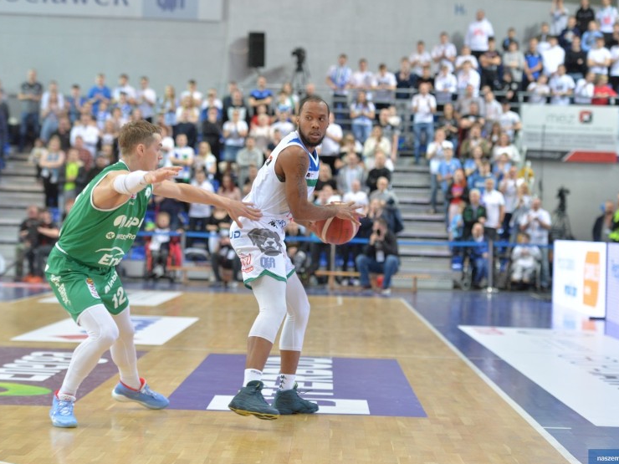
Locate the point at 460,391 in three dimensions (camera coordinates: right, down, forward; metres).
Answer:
(1.26, 1.33, 6.65)

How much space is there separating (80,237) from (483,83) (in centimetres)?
1828

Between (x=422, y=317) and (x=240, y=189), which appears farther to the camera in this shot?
(x=240, y=189)

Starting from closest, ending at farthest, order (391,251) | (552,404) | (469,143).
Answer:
(552,404) → (391,251) → (469,143)

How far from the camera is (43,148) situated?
64.5 ft

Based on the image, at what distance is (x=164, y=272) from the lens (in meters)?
17.5

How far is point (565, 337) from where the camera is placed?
10230 mm

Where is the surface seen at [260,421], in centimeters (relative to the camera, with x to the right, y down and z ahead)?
(-33, 129, 542)

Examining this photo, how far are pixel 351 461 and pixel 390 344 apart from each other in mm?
4665

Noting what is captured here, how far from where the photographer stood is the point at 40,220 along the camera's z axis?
55.6ft

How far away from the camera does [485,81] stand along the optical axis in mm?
21850

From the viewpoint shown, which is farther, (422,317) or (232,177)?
(232,177)

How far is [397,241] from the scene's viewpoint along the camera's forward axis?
18.3 metres

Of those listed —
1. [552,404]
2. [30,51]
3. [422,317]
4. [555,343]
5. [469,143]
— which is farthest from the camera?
[30,51]

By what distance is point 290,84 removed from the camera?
22014 millimetres

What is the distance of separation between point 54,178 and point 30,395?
13.4 m

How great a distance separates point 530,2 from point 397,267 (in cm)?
1255

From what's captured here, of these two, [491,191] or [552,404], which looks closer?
[552,404]

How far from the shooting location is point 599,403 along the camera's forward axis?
629 cm

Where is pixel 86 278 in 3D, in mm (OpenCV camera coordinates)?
(-1478, 311, 5246)

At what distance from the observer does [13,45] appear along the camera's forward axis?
23861mm

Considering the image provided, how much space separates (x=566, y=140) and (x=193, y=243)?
10.7 m

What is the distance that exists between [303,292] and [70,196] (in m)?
14.0
